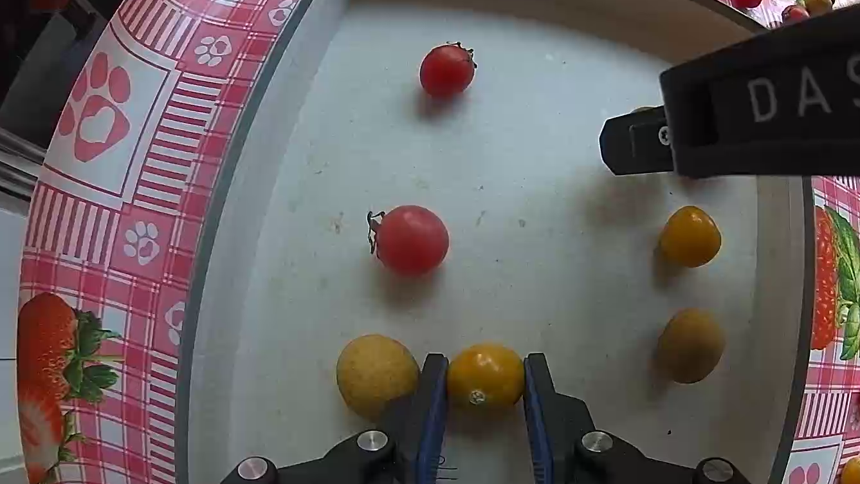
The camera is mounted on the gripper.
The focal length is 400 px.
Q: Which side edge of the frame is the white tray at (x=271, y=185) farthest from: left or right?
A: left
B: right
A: B
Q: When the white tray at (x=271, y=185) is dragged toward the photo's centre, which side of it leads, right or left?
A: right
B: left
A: A
